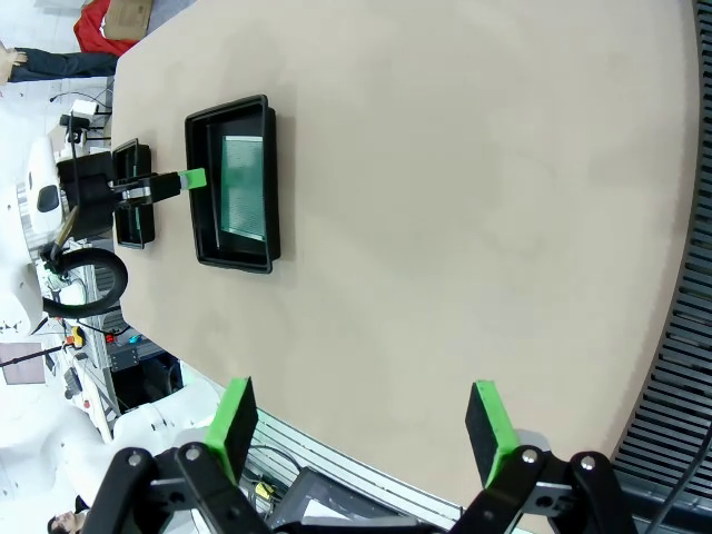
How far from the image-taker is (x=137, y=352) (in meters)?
1.767

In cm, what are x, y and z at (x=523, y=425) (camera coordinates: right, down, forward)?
(14.2, 12.6, 30.2)

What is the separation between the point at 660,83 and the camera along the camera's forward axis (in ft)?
0.631

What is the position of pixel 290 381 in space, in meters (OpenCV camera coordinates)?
(-0.080, 0.126, 0.469)

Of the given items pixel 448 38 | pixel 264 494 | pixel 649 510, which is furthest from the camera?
pixel 264 494

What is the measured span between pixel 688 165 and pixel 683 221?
1.56 inches

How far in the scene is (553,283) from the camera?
272mm

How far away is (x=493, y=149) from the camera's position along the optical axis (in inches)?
11.05

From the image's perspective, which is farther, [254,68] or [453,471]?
[254,68]

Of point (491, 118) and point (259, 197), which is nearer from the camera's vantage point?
point (491, 118)

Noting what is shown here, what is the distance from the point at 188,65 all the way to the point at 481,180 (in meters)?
0.470

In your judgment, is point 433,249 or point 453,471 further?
point 453,471

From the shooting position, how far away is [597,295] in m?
0.252

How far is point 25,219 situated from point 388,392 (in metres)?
0.408

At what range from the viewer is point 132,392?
95.00 inches

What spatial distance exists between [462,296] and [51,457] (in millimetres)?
795

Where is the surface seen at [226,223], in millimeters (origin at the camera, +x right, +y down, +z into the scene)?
(-167, -70, 490)

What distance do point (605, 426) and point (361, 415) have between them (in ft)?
0.817

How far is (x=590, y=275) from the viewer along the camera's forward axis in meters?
0.254

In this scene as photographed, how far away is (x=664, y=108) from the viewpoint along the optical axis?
195 millimetres

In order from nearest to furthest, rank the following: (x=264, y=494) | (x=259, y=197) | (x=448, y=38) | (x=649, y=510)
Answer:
(x=649, y=510), (x=448, y=38), (x=259, y=197), (x=264, y=494)

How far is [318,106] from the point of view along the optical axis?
370mm

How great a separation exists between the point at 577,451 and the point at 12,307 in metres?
0.566
